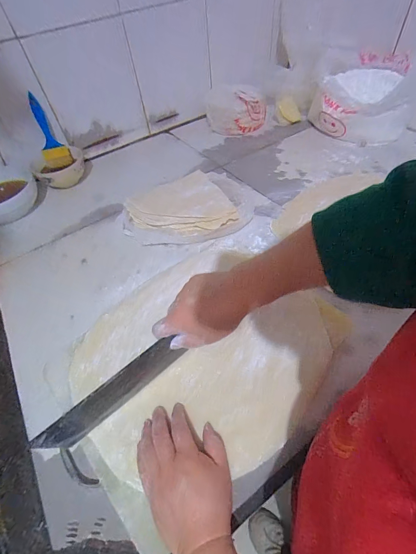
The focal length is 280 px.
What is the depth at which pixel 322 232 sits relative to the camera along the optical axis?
0.940 ft

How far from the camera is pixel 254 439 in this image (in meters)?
0.344

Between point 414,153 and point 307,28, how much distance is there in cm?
44.7

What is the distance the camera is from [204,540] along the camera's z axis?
25.7 cm

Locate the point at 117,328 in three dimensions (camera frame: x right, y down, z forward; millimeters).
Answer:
(-147, 83, 455)

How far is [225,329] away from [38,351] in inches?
13.36

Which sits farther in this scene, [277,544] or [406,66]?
[277,544]

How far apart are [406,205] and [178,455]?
1.088 feet

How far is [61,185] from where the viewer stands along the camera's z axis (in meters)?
0.740

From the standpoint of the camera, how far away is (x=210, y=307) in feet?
0.978

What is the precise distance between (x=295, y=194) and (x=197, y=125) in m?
0.461

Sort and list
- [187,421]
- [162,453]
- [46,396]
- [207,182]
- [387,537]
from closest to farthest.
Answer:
[387,537] → [162,453] → [187,421] → [46,396] → [207,182]

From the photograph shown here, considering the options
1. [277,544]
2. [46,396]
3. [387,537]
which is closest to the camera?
[387,537]

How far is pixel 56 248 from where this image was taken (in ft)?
2.082

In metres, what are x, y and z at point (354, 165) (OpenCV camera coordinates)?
(0.372, -0.281, 0.710)

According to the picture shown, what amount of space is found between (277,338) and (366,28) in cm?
93.2

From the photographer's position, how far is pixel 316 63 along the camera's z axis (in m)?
0.889

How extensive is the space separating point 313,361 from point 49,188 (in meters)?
0.736

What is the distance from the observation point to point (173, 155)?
839 mm

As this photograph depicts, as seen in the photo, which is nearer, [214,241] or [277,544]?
[214,241]

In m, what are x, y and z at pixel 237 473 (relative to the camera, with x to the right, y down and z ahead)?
(0.034, 0.226, 0.323)

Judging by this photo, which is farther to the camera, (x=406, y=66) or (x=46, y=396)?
(x=406, y=66)

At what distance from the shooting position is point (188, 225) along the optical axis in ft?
1.880
